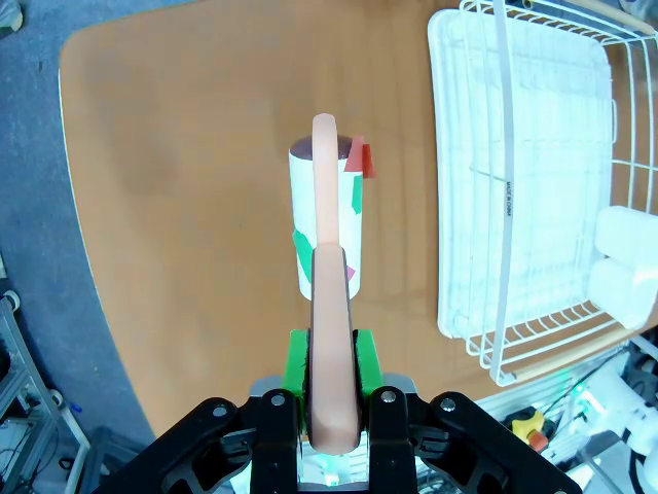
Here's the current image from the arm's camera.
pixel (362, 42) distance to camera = 0.359 m.
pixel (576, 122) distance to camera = 0.430 m.
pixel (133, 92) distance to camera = 0.333 m.
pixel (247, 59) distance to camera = 0.346 m.
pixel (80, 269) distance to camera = 1.087 m.
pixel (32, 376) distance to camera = 1.123 m.
